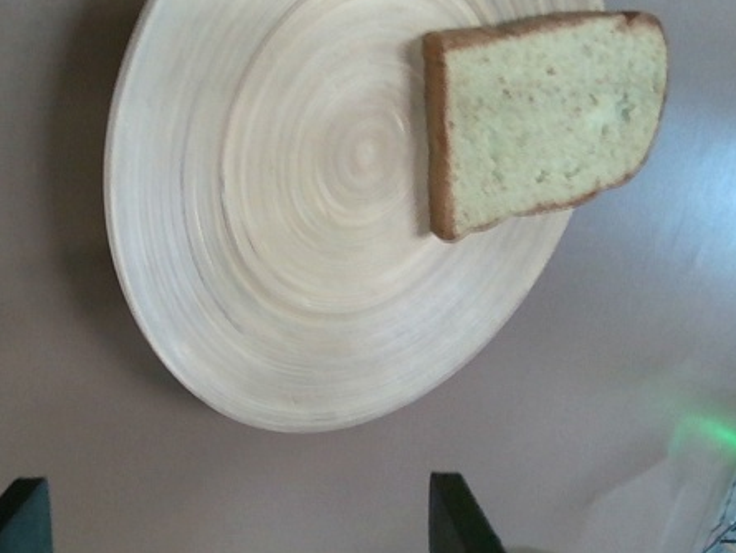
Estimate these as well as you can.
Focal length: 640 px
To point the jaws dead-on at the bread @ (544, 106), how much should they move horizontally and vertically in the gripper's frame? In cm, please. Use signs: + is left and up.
[-15.3, 12.1]
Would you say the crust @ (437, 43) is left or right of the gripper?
right
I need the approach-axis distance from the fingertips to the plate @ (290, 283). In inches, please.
6.9
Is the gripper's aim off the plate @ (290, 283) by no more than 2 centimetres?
no
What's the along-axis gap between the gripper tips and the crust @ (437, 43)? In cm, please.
16.9
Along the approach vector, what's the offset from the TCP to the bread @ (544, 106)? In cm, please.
19.7
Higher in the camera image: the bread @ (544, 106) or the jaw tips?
the bread @ (544, 106)
